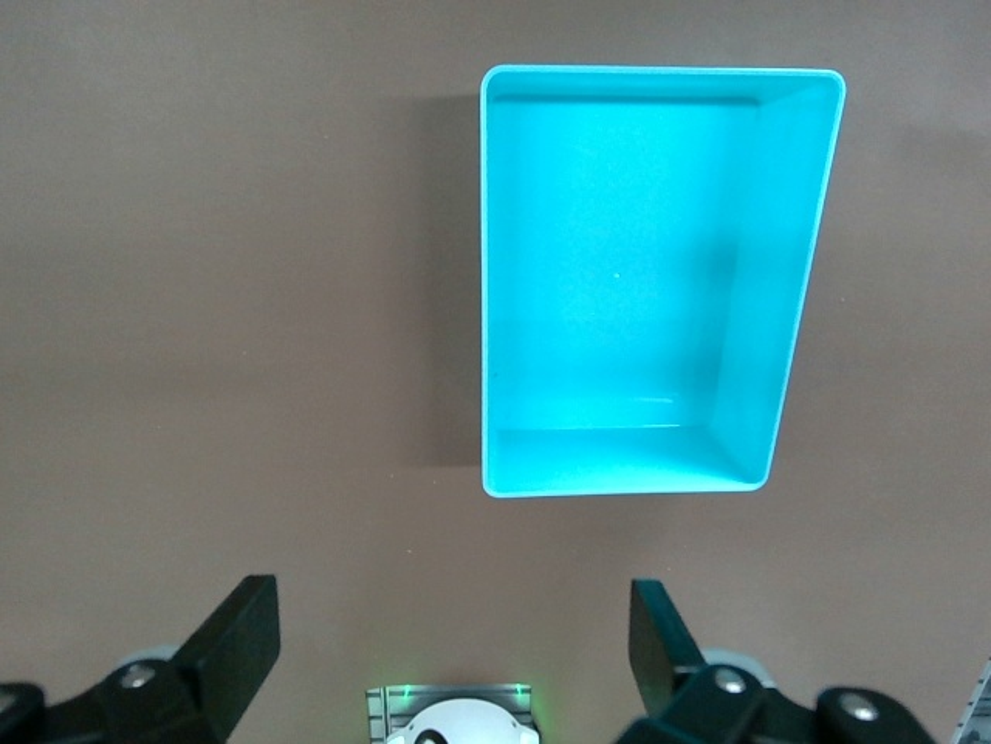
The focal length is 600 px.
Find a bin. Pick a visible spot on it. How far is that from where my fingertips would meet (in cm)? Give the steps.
Where the fingertips would meet: pixel (459, 593), depth ≈ 16.4 cm
Bin: pixel (513, 279), depth ≈ 53.2 cm
Ahead = object depth - fingertip depth = 53.2 - 16.4 = 36.8 cm
Right of the fingertips ≈ 2.3 cm
Down from the fingertips ≈ -14.4 cm
Total distance = √(ahead² + right² + down²) = √(36.8² + 2.3² + (-14.4)²) = 39.6 cm
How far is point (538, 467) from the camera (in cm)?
52.6
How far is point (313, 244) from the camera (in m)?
0.510
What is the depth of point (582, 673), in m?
0.707
